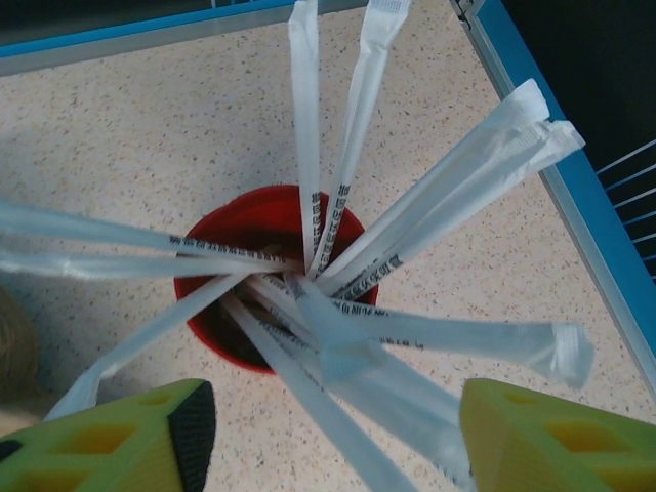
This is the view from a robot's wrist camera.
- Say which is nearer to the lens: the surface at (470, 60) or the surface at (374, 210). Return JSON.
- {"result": "surface at (374, 210)"}
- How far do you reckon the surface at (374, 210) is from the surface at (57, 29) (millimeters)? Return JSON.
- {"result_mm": 309}
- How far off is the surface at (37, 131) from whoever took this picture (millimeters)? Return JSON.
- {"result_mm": 310}
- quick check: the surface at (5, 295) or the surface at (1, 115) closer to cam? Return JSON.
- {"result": "surface at (5, 295)"}
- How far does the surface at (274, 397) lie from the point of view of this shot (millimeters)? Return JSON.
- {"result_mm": 288}
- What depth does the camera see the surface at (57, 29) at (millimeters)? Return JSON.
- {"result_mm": 336}
